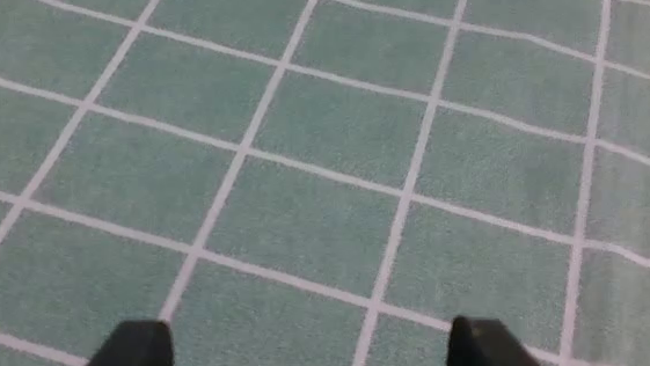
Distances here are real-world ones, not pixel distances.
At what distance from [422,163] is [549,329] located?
2.34 inches

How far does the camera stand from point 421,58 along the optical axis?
0.329 meters

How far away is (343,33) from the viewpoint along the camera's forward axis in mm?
331

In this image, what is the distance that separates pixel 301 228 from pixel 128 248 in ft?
0.148

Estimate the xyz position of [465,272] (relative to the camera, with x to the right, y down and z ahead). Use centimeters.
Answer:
(3.6, 2.3, 27.2)

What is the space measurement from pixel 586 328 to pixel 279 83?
111mm

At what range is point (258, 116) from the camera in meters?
0.299

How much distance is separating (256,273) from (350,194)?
0.127ft

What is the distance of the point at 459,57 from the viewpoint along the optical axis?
0.332 m

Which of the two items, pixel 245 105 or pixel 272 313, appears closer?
pixel 272 313

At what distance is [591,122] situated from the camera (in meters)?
0.322

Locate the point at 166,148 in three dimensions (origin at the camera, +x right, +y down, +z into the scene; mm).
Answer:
(-44, -9, 285)

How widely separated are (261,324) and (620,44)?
17.2 centimetres

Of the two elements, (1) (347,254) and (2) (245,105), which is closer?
(1) (347,254)

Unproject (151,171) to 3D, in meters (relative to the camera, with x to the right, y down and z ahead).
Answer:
(-0.046, -0.003, 0.278)

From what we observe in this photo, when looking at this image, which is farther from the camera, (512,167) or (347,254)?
(512,167)

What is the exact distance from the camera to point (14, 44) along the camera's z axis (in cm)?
30.4

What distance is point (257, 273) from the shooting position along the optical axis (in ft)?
0.854

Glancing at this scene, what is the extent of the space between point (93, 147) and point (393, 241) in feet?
0.277

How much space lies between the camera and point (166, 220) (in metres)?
0.267

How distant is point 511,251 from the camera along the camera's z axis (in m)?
0.280
